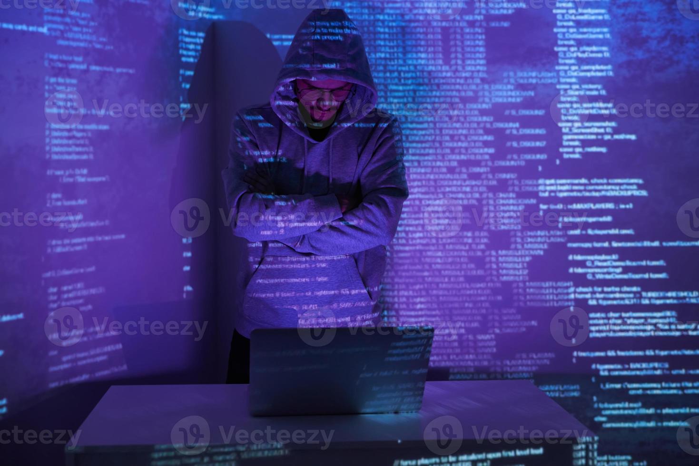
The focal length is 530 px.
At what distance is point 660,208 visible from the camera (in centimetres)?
252

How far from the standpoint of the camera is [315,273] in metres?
1.99

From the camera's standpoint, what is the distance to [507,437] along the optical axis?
120 centimetres

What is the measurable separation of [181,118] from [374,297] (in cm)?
118

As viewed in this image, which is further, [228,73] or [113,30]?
[228,73]

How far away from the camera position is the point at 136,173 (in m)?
2.15

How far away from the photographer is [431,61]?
2.48 m

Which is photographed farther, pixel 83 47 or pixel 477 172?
pixel 477 172

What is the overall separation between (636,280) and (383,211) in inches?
56.4

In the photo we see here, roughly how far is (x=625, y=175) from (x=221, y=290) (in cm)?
202

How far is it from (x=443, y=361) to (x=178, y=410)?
1.53 meters

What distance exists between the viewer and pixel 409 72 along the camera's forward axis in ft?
8.13

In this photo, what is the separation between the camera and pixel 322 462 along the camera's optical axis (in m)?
1.17

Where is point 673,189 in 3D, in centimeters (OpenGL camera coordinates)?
(153, 21, -252)

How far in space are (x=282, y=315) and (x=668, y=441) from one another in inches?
79.6

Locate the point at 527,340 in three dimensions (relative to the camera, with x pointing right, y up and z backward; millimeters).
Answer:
(861, -520, -2566)

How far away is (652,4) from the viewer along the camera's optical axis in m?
2.46

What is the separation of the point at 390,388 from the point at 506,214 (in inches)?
57.8

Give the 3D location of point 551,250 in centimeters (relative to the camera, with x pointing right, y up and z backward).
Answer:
(96, -8, -253)

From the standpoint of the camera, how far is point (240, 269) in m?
2.08

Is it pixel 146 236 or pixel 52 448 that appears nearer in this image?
pixel 52 448
